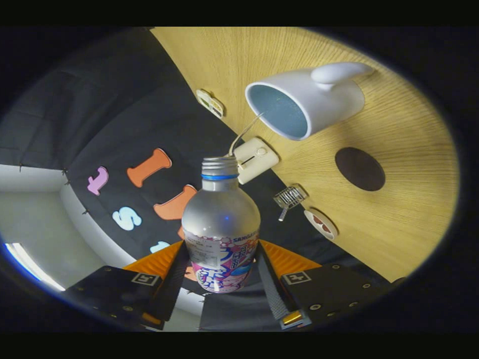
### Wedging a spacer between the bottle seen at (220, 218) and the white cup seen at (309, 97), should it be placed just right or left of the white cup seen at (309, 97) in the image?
Left

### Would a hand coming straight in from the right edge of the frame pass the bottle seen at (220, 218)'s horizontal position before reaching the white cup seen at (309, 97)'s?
No

